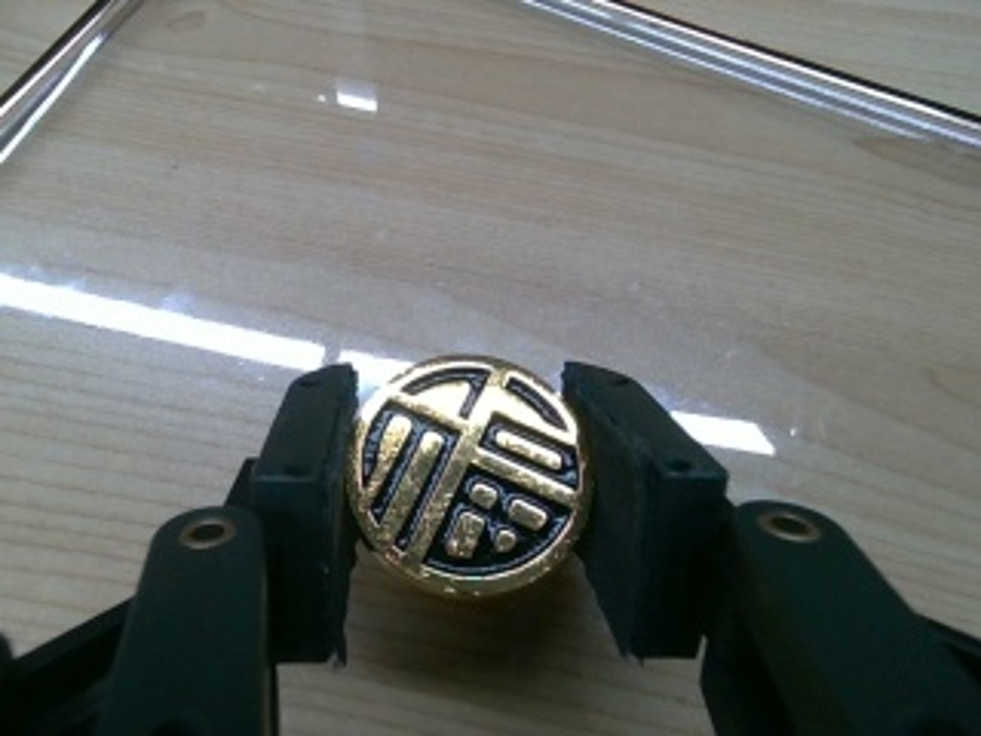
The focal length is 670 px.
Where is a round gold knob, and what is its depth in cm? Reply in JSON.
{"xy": [464, 479], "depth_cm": 8.3}
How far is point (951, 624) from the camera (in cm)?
10.8
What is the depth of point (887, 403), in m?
0.123
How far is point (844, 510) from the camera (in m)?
0.116
